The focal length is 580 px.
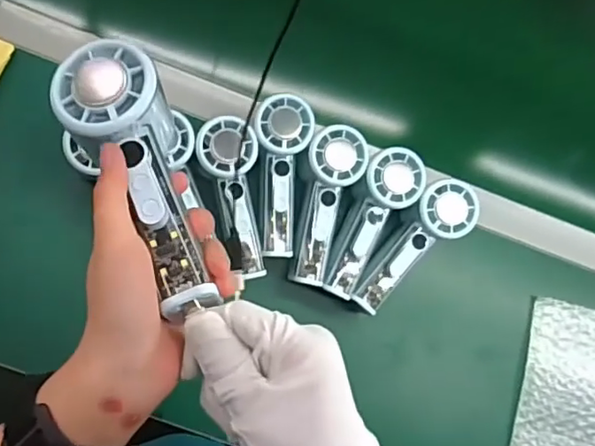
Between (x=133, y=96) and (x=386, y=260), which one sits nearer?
(x=133, y=96)

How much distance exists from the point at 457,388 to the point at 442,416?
0.033 m

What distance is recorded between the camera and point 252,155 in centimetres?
54.7

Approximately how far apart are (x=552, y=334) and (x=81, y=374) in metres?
0.543

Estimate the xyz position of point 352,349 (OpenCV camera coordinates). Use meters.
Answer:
(0.052, 0.133, 0.609)

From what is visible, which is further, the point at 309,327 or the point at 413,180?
the point at 413,180

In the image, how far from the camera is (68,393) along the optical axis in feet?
0.828

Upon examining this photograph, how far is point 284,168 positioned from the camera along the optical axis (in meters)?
0.562

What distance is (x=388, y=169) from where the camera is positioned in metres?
0.579

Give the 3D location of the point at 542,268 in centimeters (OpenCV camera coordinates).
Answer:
(25.2, 5.1, 66.6)

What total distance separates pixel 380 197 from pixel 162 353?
34.7cm

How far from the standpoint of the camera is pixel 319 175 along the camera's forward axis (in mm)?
563

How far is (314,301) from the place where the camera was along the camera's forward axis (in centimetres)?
59.1

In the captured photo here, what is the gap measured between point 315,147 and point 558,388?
0.355m

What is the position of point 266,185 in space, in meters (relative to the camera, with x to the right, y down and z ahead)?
(-0.034, -0.035, 0.560)

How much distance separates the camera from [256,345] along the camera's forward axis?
26.5 centimetres

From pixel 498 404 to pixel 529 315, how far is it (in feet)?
0.327

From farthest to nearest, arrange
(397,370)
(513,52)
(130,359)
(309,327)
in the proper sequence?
1. (513,52)
2. (397,370)
3. (309,327)
4. (130,359)

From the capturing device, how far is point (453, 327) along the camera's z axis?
643mm

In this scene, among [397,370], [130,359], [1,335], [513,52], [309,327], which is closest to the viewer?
[130,359]

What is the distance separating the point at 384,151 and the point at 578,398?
32.7cm

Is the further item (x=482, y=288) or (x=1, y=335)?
(x=482, y=288)

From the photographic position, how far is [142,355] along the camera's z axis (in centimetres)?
25.2
